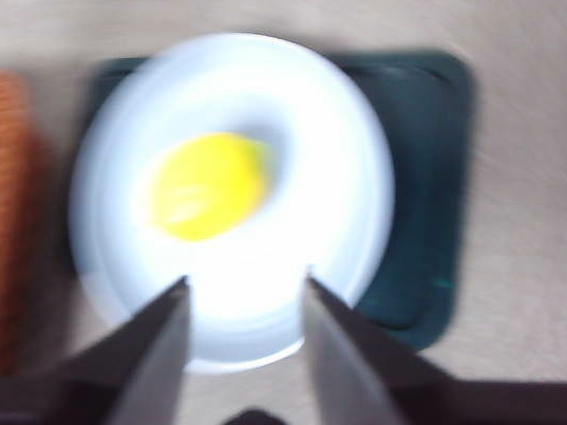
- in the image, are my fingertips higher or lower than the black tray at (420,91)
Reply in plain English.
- In the image, the fingertips appear lower than the black tray at (420,91).
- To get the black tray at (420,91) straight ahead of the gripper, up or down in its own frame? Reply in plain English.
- In the gripper's own frame, the vertical direction toward the black tray at (420,91) is up.
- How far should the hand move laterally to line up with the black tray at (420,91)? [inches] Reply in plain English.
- The off-center distance of the black tray at (420,91) from the gripper centerline is 3.7 in right.
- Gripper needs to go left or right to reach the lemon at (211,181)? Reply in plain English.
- The lateral correction needed for the lemon at (211,181) is to the left.
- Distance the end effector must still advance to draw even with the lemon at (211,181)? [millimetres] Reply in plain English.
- The forward distance from the fingertips along the tool axis to the lemon at (211,181) is 128 mm.
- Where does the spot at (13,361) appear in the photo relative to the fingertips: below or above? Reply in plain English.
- The spot at (13,361) appears below the fingertips in the photo.
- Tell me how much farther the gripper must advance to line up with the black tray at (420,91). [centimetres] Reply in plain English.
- The remaining forward travel before the fingers are even with the black tray at (420,91) is 16.1 cm.
